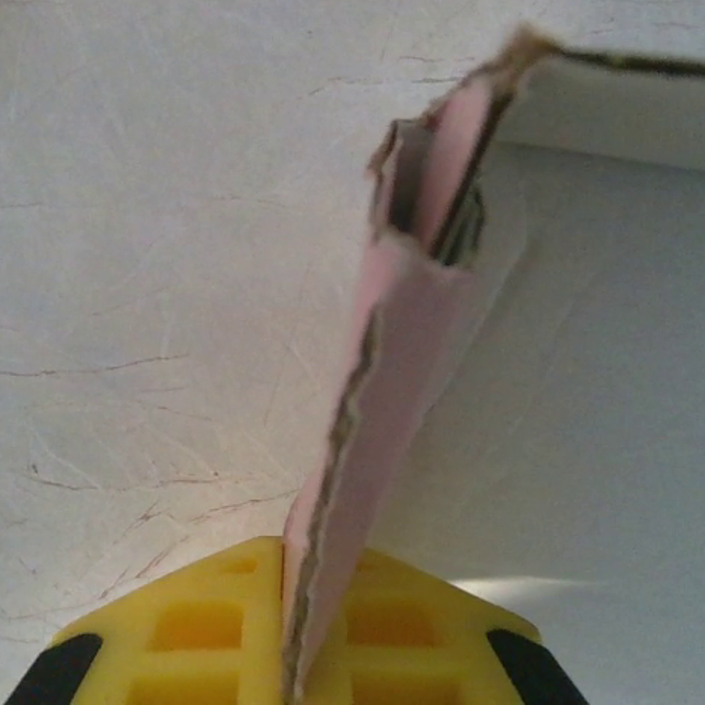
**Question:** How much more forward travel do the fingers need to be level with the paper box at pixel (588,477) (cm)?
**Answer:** 3.4cm.

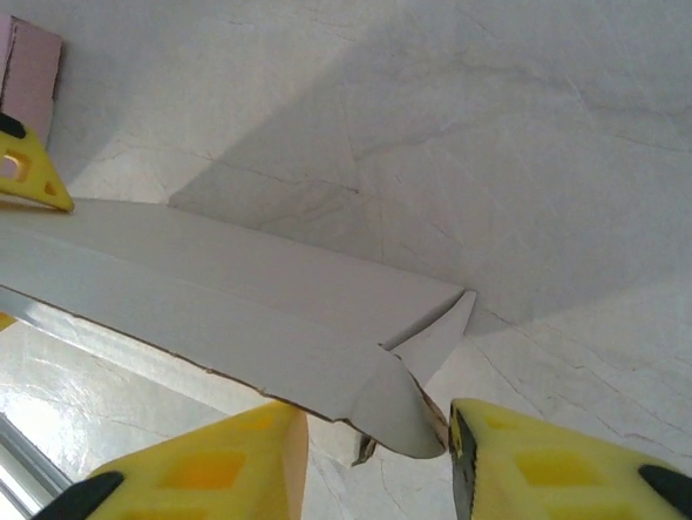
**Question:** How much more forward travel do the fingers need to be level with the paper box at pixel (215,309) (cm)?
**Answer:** 2.2cm.

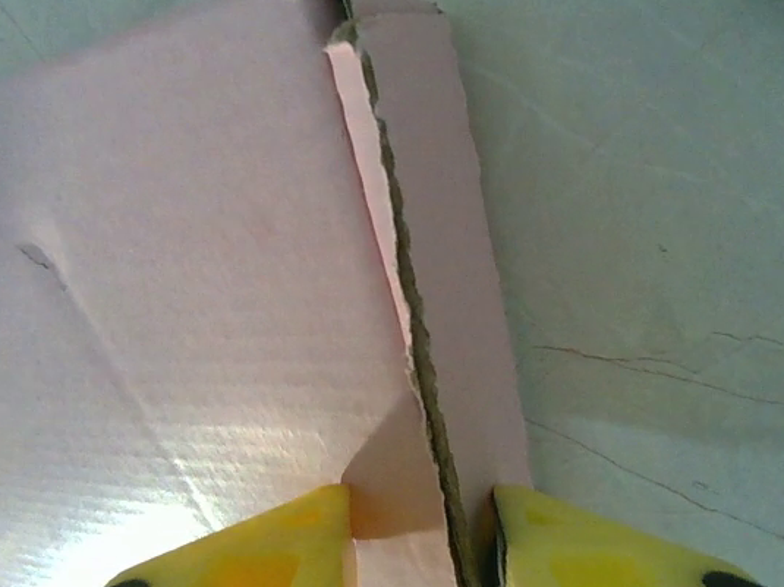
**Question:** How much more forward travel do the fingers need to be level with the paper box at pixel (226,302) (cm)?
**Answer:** 0.9cm.

